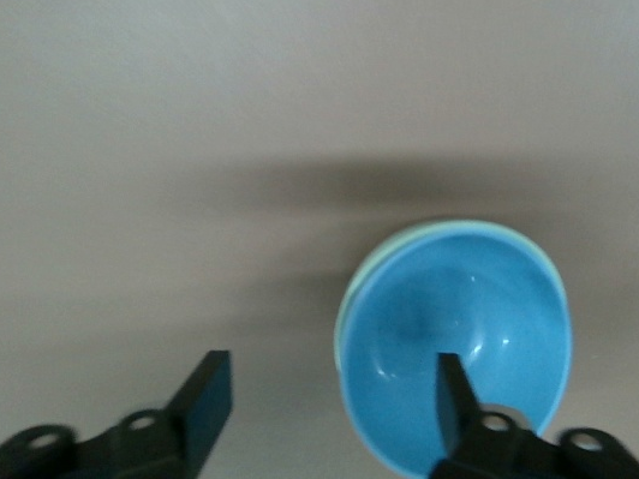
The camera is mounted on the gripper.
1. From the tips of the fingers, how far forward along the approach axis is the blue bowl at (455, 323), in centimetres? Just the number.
12.5
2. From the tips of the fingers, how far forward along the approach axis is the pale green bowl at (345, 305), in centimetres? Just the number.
9.3
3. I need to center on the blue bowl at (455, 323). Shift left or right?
right
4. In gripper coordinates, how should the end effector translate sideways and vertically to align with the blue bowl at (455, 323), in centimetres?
right by 6.8, down by 2.9
